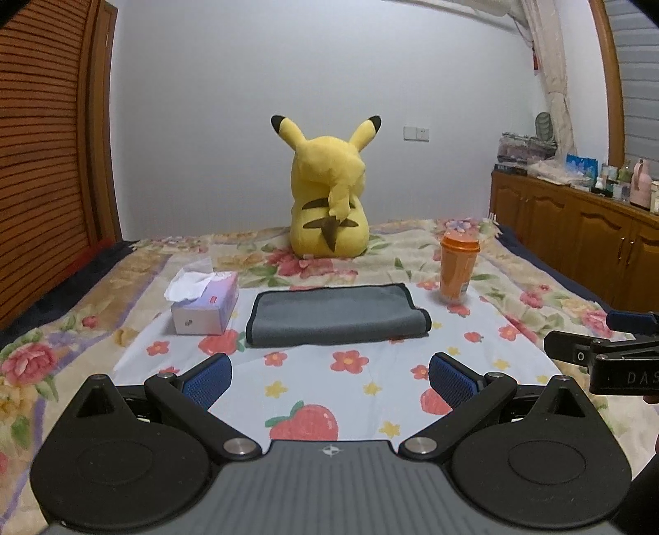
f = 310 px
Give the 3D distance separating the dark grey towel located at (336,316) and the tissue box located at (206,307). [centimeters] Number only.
21.3
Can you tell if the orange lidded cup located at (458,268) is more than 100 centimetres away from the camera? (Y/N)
N.
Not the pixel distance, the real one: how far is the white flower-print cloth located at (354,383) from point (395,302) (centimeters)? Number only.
22.1
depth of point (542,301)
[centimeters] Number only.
61.8
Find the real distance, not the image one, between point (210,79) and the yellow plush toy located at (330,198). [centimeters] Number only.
133.9
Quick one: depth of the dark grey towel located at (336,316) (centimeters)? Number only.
51.1
